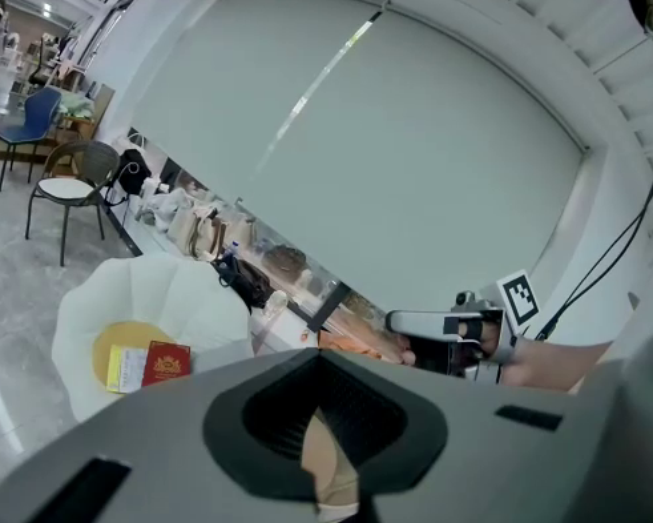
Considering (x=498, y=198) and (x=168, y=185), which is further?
(x=168, y=185)

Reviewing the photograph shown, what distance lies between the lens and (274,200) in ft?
3.667

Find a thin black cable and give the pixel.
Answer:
(652, 193)

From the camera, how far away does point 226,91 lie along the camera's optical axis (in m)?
1.064

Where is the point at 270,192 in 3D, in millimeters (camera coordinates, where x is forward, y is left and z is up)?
(1115, 327, 408)

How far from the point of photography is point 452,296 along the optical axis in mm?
1024

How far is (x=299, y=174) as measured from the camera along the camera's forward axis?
1074 mm

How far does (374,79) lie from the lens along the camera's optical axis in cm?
92.6

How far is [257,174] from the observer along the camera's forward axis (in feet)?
3.658

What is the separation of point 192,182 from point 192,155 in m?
0.506

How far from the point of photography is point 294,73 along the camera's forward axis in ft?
3.238

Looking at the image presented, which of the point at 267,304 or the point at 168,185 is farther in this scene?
the point at 168,185

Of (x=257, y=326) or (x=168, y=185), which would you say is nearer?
(x=257, y=326)

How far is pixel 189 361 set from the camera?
2.149 ft

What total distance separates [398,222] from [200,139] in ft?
4.740

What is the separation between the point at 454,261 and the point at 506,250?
34.7 centimetres

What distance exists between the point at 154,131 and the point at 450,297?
8.281 ft

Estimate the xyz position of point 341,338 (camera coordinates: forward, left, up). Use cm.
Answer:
(119.4, -9.2, -47.7)
